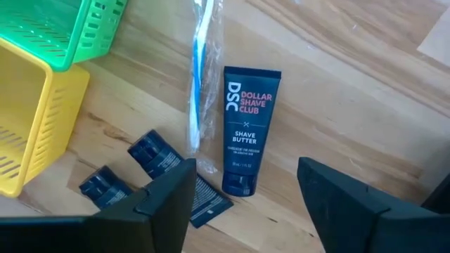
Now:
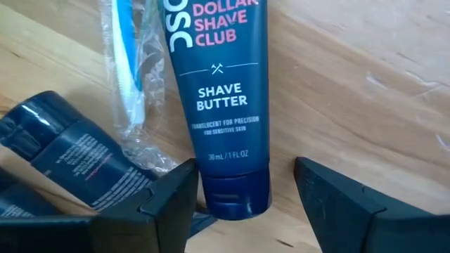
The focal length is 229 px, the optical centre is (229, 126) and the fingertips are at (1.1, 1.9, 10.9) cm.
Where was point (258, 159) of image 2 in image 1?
[254, 169]
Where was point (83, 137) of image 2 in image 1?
[169, 154]
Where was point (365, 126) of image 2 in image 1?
[314, 152]
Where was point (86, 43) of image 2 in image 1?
[170, 104]
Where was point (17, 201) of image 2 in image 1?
[120, 189]
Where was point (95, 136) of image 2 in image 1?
[174, 153]
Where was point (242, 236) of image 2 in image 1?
[248, 215]
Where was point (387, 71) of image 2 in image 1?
[322, 126]
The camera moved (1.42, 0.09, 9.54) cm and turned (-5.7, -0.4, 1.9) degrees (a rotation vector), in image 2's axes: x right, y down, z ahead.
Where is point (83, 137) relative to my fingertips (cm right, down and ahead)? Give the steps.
Match in image 1: (169, 154)
Lens distortion: small
Corrected for the turn = (169, 154) rotated by (5.7, 0.4, -1.9) degrees = (172, 133)
Parallax in x = 172 − 83 = 89 px
Pixels from centre = 172 − 229 = -57 px
Depth = (focal length × move right − pixels from centre × move ahead) / parallax = (229 × 1.42 − (-57) × 9.54) / 89 = (325.18 − (-543.78)) / 89 = 868.96 / 89 = 9.8 cm
Right of the camera = (x − centre x) × depth / focal length = (83 − 229) × 9.8 / 229 = -6.2 cm
Down from the camera = (y − centre y) × depth / focal length = (137 − 126) × 9.8 / 229 = 0.5 cm
Offset = (right, down, depth) − fingertips = (-6.2, 0.5, 9.8) − (1.1, 1.9, 10.9) = (-7.3, -1.4, -1.1) cm
Between the fingers? no
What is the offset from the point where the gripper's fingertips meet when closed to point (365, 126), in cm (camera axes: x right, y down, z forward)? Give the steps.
Match in image 1: (314, 152)
Lens distortion: small
Corrected for the turn = (314, 152) rotated by (5.7, 0.4, -1.9) degrees = (316, 126)
Parallax in x = 316 − 365 = -49 px
Pixels from centre = 316 − 229 = 87 px
Depth = (focal length × move right − pixels from centre × move ahead) / parallax = (229 × 1.42 − 87 × 9.54) / (-49) = (325.18 − 829.98) / (-49) = -504.8 / (-49) = 10.3 cm
Right of the camera = (x − centre x) × depth / focal length = (365 − 229) × 10.3 / 229 = 6.1 cm
Down from the camera = (y − centre y) × depth / focal length = (126 − 126) × 10.3 / 229 = 0.0 cm
Offset = (right, down, depth) − fingertips = (6.1, 0.0, 10.3) − (1.1, 1.9, 10.9) = (5.0, -1.9, -0.6) cm
Between the fingers? no
